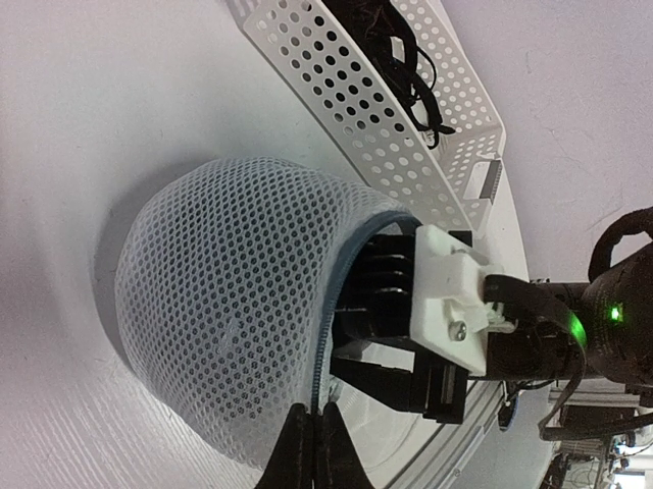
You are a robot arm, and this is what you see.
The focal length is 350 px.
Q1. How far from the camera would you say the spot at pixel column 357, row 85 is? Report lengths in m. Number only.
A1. 0.250

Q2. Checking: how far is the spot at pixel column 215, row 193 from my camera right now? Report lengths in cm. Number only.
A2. 14.0

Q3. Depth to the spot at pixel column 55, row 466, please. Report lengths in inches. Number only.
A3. 5.3

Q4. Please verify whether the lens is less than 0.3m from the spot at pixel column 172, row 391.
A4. yes

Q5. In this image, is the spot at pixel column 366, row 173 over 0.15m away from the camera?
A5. yes

